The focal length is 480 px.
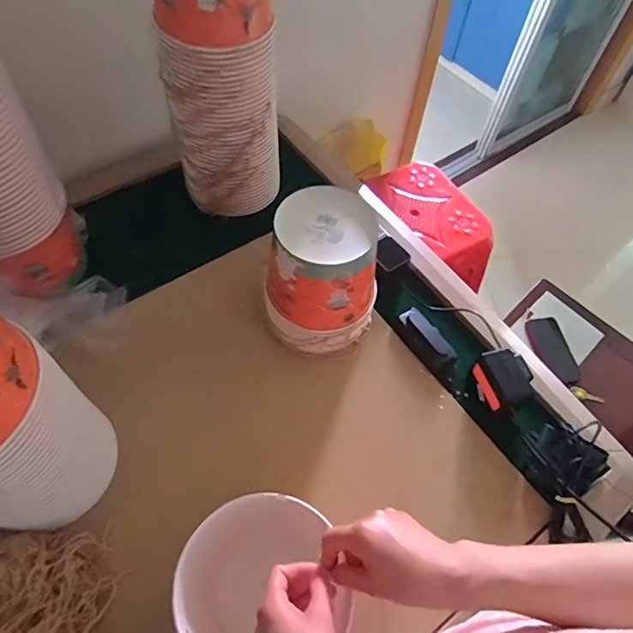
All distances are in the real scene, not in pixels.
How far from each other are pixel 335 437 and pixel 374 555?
0.240 m

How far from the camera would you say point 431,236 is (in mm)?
1060

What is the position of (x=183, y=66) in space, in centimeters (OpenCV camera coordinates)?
(-17.6, -33.1, 63.6)

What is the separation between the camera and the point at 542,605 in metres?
0.364

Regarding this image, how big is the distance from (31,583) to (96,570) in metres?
0.066

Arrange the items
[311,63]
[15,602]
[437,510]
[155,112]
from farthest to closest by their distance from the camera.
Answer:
[311,63] > [155,112] > [437,510] > [15,602]

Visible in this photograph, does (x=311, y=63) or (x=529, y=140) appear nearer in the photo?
(x=311, y=63)

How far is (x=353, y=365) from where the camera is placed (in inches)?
27.27

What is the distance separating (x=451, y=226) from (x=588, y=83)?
180.9 cm

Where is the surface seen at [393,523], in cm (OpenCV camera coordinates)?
(6.7, 18.1, 42.0)

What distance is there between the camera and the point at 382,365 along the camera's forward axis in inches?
27.50

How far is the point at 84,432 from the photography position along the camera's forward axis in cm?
58.2

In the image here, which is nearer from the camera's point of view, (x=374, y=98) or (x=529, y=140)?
(x=374, y=98)

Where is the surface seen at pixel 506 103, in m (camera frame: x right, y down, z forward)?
(0.786, -0.882, 1.986)

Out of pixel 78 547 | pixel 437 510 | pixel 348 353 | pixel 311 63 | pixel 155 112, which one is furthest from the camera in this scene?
pixel 311 63

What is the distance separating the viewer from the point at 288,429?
0.638 meters

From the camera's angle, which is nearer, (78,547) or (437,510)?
(78,547)

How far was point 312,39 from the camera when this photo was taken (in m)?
1.208

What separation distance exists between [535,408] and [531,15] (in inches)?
66.44

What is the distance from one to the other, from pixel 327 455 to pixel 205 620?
0.226 m

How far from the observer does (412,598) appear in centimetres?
38.9

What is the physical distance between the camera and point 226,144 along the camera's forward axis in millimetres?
730

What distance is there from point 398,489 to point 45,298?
1.784 feet
